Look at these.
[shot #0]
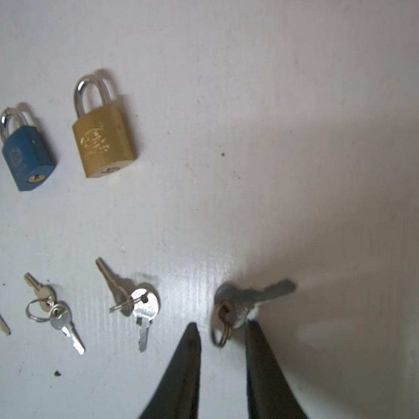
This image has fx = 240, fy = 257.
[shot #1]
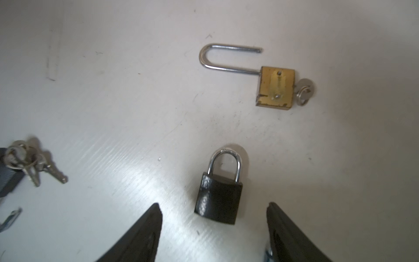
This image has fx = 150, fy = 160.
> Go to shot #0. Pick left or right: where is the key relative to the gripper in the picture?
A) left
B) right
A) left
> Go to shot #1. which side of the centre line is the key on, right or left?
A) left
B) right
A) left
